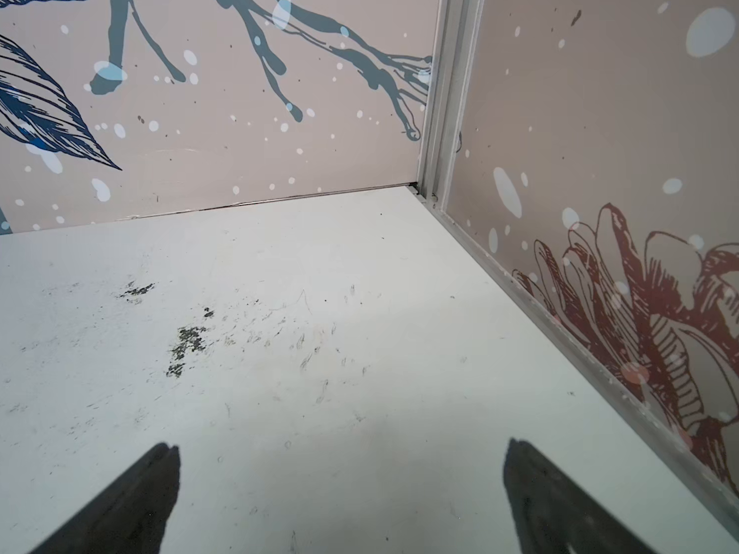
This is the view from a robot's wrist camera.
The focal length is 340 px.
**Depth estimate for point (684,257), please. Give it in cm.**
About 24.6cm

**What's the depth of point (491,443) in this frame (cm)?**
About 21.8cm

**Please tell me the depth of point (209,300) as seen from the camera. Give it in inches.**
About 11.6in

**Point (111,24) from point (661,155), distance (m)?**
About 0.506m

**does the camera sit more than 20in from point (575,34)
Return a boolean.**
False

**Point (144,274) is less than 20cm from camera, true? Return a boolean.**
False

